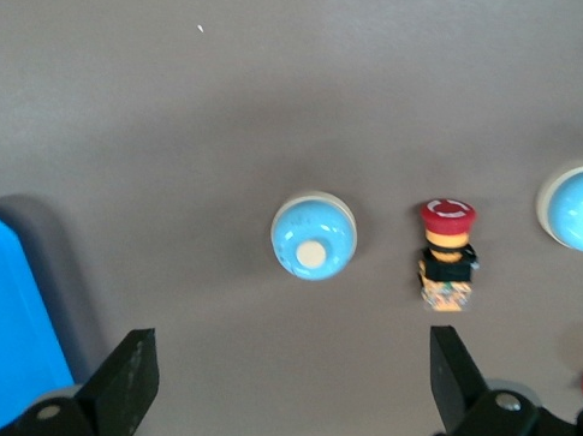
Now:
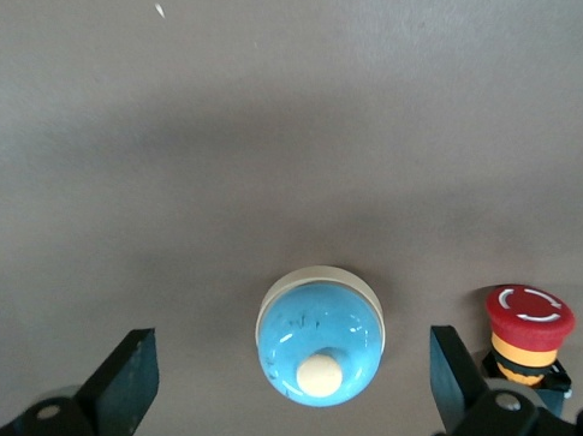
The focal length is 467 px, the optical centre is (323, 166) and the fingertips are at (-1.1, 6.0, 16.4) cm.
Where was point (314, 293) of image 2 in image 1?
[307, 205]
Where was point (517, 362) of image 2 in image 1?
[442, 245]
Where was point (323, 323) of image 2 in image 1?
[313, 223]
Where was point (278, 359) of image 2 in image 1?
[284, 247]
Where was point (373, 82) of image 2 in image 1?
[339, 68]
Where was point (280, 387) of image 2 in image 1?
[287, 266]
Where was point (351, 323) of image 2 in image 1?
[332, 224]
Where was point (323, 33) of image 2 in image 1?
[305, 37]
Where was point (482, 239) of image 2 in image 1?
[420, 170]
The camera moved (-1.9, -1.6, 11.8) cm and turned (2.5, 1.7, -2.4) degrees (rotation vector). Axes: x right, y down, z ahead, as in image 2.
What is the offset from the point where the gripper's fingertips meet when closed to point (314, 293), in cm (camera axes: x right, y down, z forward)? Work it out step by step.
Same point in image 1: (307, 205)
Lens distortion: small
With the camera's turn undone = (307, 205) rotated by (-2.5, -1.7, 2.4) degrees = (291, 225)
Parallax in y = 225 - 293 = -68 px
Pixels from centre = 225 - 166 = 59 px
Depth = (focal length * move down - pixels from centre * move ahead) / parallax = (467 * (-1.6) - 59 * 11.8) / (-68) = (-747.2 - 696.2) / (-68) = -1443.4 / (-68) = 21.2 cm
Right of the camera = (x - centre x) * depth / focal length = (314 - 323) * 21.2 / 467 = -0.4 cm
Down from the camera = (y - centre y) * depth / focal length = (293 - 166) * 21.2 / 467 = 5.8 cm
Offset = (right, down, depth) - fingertips = (-0.4, 5.8, 21.2) - (-1.1, 6.0, 16.4) = (0.7, -0.2, 4.8) cm
Between the fingers? no
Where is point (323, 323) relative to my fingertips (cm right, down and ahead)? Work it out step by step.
Same point in image 1: (313, 223)
Lens distortion: small
With the camera's turn undone = (313, 223) rotated by (-2.5, -1.7, 2.4) degrees = (296, 243)
Parallax in y = 243 - 323 = -80 px
Pixels from centre = 243 - 166 = 77 px
Depth = (focal length * move down - pixels from centre * move ahead) / parallax = (467 * (-1.6) - 77 * 11.8) / (-80) = (-747.2 - 908.6) / (-80) = -1655.8 / (-80) = 20.7 cm
Right of the camera = (x - centre x) * depth / focal length = (323 - 323) * 20.7 / 467 = 0.0 cm
Down from the camera = (y - centre y) * depth / focal length = (323 - 166) * 20.7 / 467 = 7.0 cm
Offset = (right, down, depth) - fingertips = (0.0, 7.0, 20.7) - (-1.1, 6.0, 16.4) = (1.1, 1.0, 4.3) cm
Between the fingers? no
